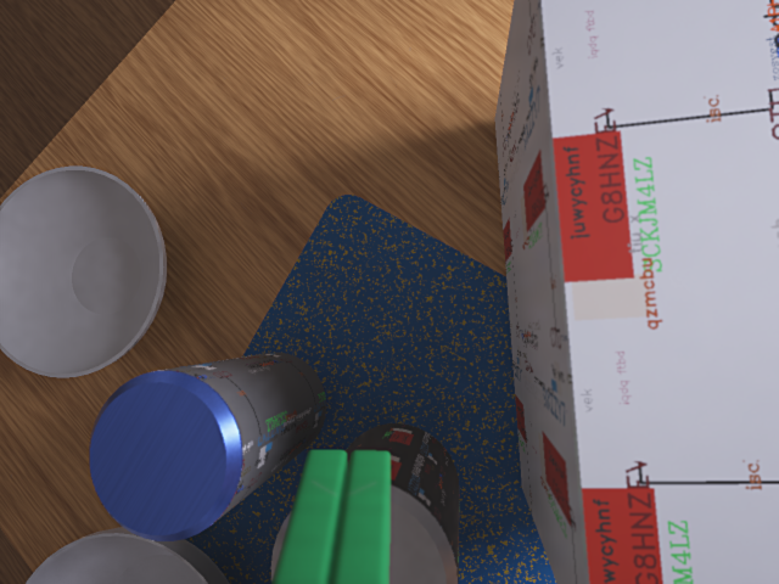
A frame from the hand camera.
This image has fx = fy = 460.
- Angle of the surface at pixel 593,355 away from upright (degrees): 90 deg
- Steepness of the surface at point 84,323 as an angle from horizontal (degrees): 29 deg
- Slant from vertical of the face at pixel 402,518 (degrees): 90 deg
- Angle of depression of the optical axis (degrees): 80 deg
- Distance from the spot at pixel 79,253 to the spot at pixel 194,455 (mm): 227 millimetres
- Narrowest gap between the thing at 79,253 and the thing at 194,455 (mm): 53 millimetres
